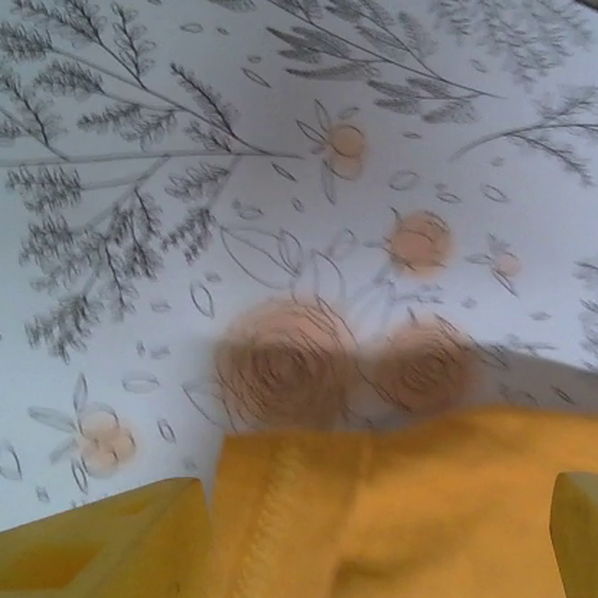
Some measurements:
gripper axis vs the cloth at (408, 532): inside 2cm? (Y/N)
N
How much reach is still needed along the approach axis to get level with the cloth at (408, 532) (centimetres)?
3.3cm
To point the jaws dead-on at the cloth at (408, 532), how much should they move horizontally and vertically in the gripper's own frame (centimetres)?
right 0.8cm, then down 4.5cm
